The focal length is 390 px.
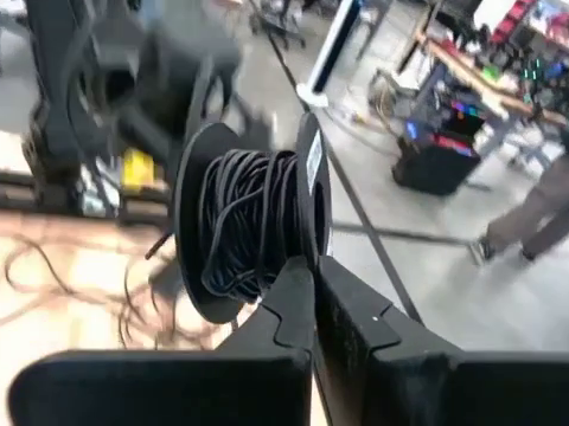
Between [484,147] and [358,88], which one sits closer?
[484,147]

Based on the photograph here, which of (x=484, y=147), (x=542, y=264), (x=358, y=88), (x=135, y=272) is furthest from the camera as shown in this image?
(x=358, y=88)

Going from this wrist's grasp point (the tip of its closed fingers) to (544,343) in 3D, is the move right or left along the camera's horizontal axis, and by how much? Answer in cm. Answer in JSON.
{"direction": "right", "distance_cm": 140.5}

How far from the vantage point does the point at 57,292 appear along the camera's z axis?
0.49 metres

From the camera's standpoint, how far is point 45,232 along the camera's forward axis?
1.783 feet

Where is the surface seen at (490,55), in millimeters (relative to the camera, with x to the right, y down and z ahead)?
(1687, -1301, 3135)

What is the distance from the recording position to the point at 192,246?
12.7 cm

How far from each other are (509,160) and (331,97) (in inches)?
78.65

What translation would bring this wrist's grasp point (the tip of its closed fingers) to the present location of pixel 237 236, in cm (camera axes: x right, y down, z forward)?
(-2.3, -1.0, 1.5)

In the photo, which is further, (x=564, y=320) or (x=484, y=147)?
(x=484, y=147)

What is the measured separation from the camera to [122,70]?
12.62 inches

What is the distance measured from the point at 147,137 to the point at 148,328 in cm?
29.8

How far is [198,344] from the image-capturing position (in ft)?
1.67

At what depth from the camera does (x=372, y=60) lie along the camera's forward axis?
4588 mm

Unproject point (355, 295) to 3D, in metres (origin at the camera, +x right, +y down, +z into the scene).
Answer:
(0.014, 0.017, 0.078)

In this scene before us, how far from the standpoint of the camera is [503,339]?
2006 millimetres

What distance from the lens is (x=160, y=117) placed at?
0.947 feet

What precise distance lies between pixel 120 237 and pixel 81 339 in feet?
0.57

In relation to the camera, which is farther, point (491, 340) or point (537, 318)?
point (537, 318)

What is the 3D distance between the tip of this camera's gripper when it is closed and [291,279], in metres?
0.03

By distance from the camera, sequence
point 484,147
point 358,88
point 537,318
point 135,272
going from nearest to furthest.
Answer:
point 135,272, point 537,318, point 484,147, point 358,88

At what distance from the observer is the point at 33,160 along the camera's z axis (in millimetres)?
540

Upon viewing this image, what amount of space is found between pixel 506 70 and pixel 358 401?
3.67 m

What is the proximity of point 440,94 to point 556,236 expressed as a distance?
150.5 cm

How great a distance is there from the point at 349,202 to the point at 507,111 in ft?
4.30

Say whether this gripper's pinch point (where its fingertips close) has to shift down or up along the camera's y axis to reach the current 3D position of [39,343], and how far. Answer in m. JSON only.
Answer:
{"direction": "down", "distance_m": 0.136}

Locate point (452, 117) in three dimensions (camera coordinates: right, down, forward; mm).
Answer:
(1262, -721, 2889)
